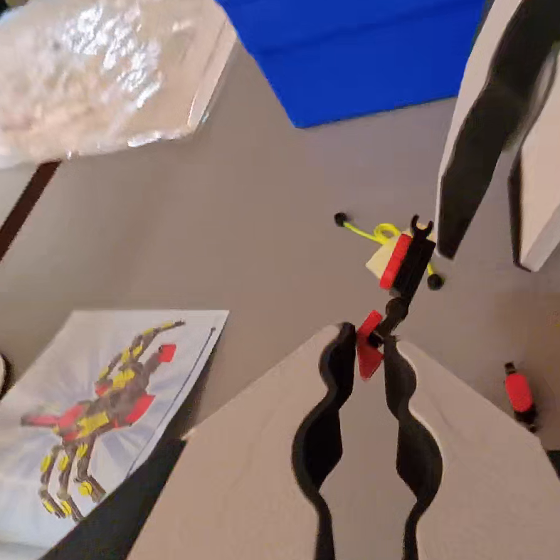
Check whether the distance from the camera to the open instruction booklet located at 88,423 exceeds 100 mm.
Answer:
Yes.
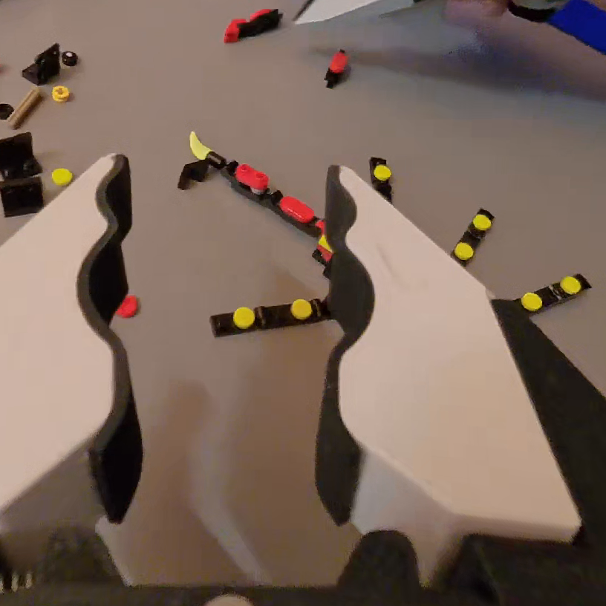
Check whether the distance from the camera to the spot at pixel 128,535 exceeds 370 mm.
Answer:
No.
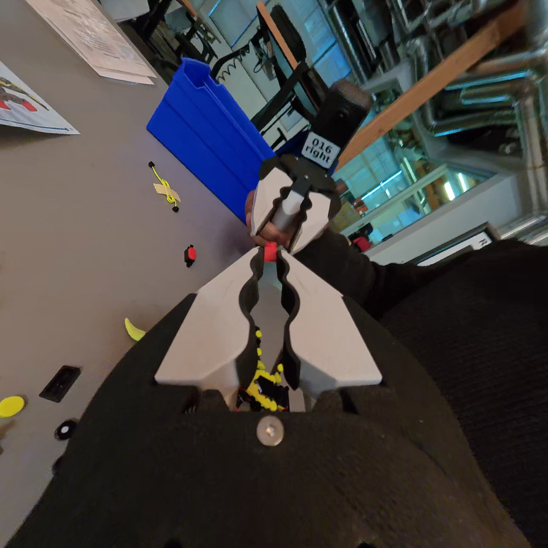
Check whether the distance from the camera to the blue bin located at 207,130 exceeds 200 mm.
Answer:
Yes.
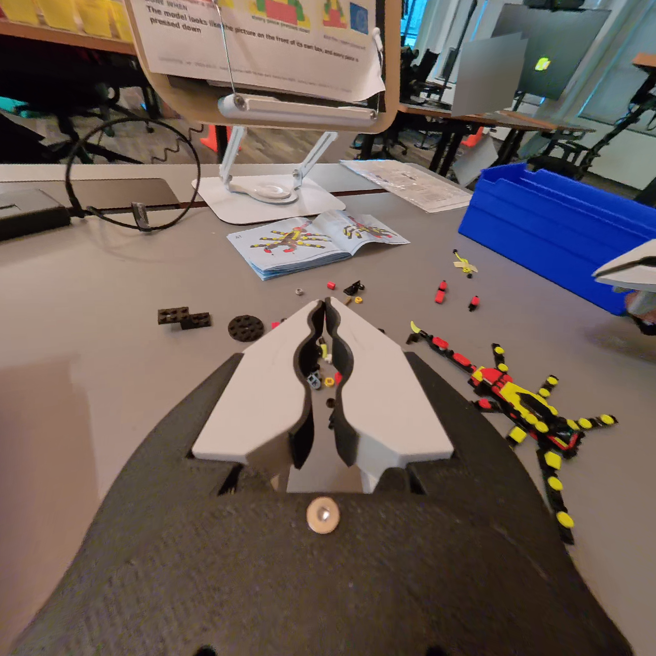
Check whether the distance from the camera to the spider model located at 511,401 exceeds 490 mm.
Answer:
No.
